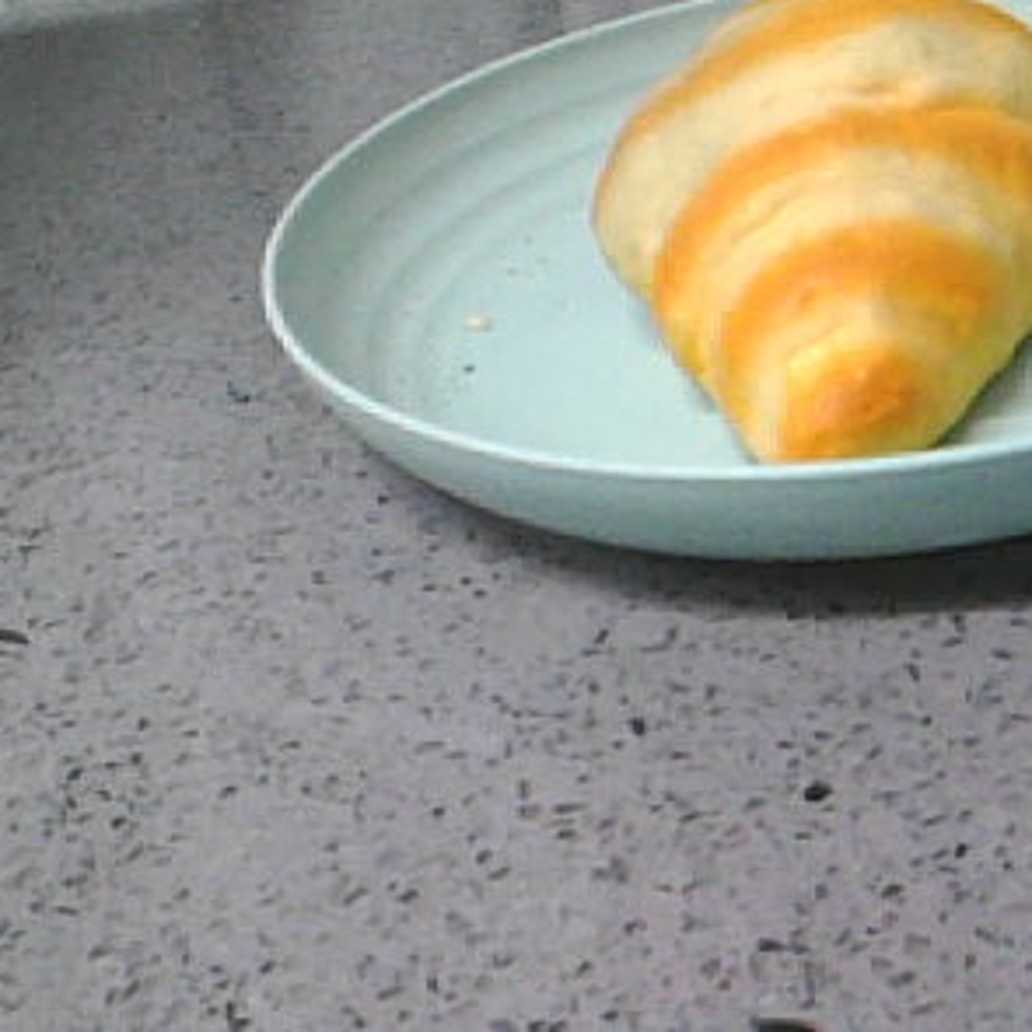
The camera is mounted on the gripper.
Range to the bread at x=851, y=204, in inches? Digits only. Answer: 9.6
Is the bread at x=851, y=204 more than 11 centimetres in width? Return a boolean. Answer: false
